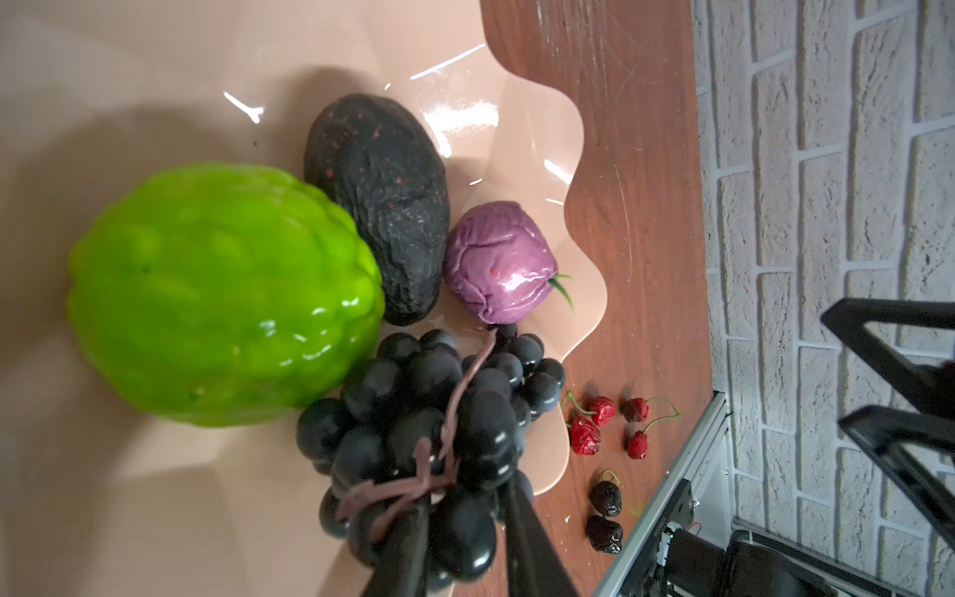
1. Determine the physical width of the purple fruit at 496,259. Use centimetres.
5.1 centimetres
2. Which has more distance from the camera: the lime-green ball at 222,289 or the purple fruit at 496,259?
The purple fruit
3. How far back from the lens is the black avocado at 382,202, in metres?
0.123 metres
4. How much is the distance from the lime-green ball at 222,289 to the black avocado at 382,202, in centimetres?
6.0 centimetres
